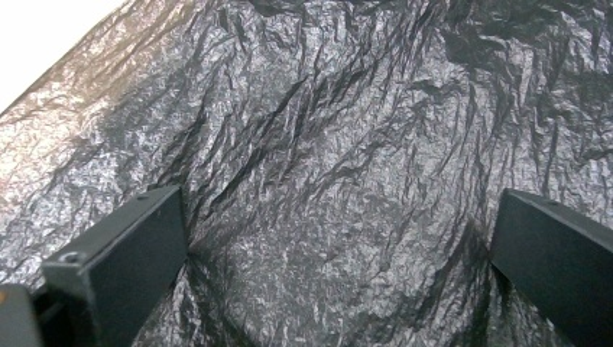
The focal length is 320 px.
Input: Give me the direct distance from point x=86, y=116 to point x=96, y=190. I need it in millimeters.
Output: 32 mm
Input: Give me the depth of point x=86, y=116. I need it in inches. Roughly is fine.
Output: About 5 in from the camera.
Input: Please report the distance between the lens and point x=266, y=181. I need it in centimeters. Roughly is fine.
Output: About 11 cm.
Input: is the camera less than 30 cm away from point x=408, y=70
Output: Yes
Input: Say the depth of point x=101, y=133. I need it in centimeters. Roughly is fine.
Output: I'd estimate 11 cm.
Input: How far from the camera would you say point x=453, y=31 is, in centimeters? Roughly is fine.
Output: Roughly 14 cm.
